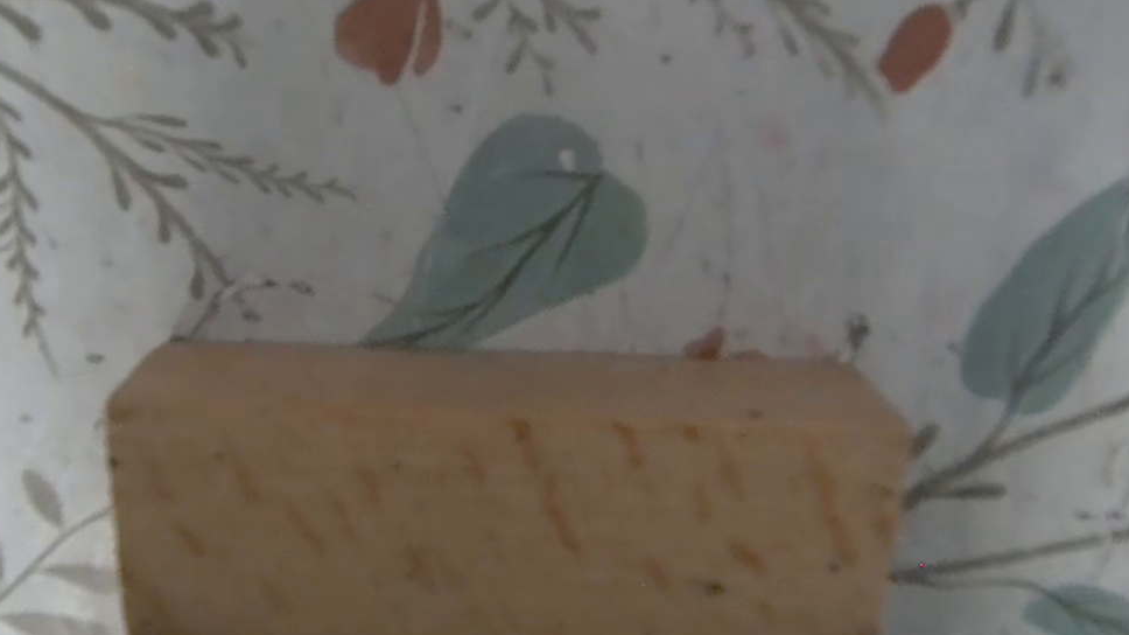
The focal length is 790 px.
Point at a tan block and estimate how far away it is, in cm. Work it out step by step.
Location: (505, 516)
Edge pixels: (123, 594), (880, 613)
Size in pixels = √((880 − 123)² + (613 − 594)²) = 757 px
Physical size ≈ 7.4 cm
Depth = focal length × physical size ÷ size in pixels = 790 × 7.4 ÷ 757 = 7.7 cm
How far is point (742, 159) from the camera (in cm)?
8.1
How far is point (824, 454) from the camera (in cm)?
7.3
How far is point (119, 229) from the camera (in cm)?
8.2
